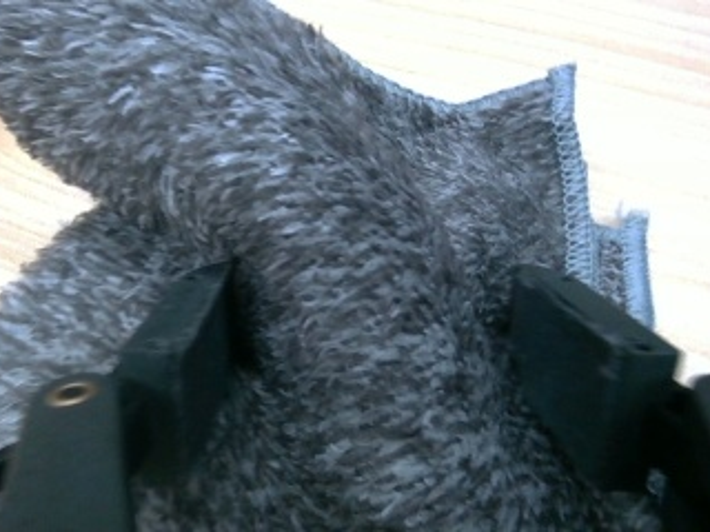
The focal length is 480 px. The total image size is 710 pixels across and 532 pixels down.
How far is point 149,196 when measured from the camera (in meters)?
0.087

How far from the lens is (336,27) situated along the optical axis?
6.66 inches

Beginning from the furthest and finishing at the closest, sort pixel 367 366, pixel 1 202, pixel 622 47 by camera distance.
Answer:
pixel 622 47 > pixel 1 202 > pixel 367 366

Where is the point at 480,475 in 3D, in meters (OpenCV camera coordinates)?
(0.018, 0.031, 0.072)

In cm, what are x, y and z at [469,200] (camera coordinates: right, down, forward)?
(2.6, -1.5, 11.3)

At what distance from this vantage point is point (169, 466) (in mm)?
64

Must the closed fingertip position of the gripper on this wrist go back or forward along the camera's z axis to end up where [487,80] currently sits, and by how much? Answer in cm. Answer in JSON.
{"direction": "forward", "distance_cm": 4.8}

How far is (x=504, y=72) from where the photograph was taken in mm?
164

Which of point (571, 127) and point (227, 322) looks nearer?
point (227, 322)

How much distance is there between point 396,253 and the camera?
0.079 m

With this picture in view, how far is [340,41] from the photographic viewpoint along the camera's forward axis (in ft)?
0.543

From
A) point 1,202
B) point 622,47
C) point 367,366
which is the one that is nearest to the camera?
point 367,366

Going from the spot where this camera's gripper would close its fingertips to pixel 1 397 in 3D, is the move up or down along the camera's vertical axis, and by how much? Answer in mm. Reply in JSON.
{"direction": "down", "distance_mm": 18}

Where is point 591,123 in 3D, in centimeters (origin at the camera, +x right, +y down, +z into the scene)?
(7.4, -4.5, 15.5)

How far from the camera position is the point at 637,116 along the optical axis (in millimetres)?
158

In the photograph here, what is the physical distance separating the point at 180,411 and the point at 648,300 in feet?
0.356

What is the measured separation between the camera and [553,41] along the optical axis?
173 mm

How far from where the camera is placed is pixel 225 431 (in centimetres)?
8.3

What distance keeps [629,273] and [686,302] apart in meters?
0.026

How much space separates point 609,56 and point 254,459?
0.571 feet

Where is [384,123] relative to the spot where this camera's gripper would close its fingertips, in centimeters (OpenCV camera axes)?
(0.5, -4.5, 1.9)

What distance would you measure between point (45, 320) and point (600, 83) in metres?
0.175

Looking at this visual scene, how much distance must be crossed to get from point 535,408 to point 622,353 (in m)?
0.024

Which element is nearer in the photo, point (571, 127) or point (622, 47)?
point (571, 127)

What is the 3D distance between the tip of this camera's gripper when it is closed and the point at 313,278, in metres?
0.036

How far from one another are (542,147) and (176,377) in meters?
0.110
